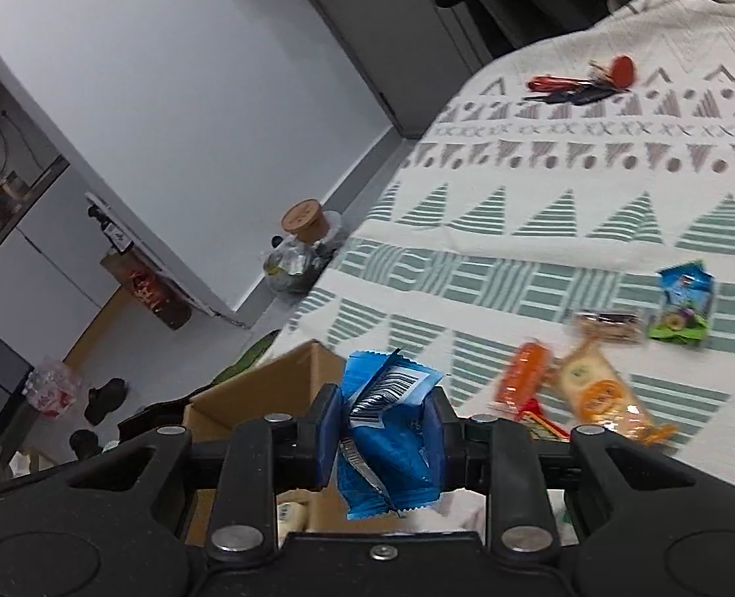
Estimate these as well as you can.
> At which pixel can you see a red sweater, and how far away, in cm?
no red sweater in view
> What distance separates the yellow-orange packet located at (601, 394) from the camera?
about 27.7 cm
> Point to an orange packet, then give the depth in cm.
(525, 377), 32.9 cm
